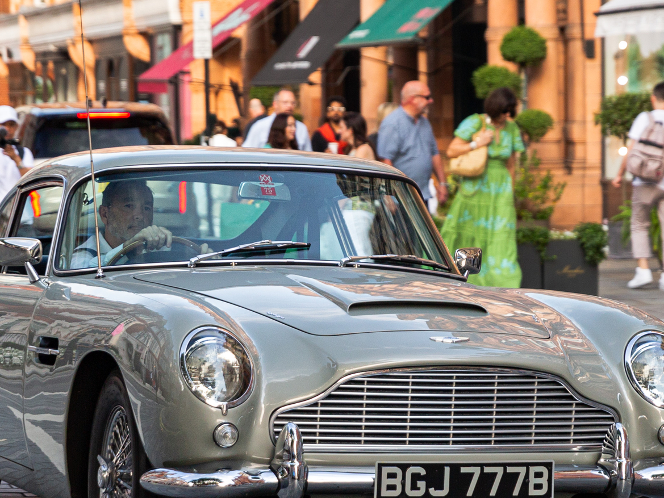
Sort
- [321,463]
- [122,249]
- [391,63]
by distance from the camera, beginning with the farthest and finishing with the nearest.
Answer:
1. [391,63]
2. [122,249]
3. [321,463]

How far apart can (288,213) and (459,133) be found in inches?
286

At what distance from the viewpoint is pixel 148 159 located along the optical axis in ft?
25.2

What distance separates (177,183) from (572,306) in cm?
165

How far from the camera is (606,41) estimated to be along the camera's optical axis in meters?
27.5

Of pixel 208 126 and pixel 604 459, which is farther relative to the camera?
pixel 208 126

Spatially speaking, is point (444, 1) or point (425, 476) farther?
point (444, 1)

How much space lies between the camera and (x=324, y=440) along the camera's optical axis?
610cm

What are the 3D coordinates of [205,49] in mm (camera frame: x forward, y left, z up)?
(25616, 1634, 2579)

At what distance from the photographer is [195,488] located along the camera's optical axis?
6.01 meters

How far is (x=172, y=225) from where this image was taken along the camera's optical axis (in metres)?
7.47

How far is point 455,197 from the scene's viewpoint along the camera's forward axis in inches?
591

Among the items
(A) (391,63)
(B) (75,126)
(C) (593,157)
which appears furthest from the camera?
(A) (391,63)

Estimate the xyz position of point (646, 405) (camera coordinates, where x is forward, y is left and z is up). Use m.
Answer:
(6.46, -1.02, -0.51)

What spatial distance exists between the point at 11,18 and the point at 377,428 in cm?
6023

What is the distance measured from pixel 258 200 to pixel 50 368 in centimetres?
106

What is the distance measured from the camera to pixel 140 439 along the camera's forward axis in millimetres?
6284

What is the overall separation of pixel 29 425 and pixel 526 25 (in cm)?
2213

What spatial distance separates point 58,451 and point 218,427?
1.10 meters

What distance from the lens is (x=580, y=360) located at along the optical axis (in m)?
6.44

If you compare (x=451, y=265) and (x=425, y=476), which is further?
(x=451, y=265)

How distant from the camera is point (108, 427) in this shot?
21.8 feet

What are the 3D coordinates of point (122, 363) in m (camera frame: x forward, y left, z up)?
(6.42, 0.68, -0.37)
